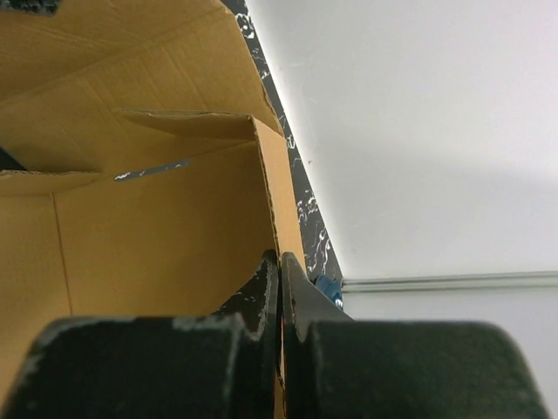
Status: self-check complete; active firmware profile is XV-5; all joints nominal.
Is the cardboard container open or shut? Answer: Open
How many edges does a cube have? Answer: A cube has twelve edges.
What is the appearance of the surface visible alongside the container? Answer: Black with white marble-like veining
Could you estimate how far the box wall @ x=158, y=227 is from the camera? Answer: 207 millimeters.
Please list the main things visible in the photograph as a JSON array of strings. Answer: ["cardboard box", "black gripper fingers", "white surface", "black surface with white marbled veins", "small blue object"]
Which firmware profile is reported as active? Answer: The active firmware profile is XV-5.
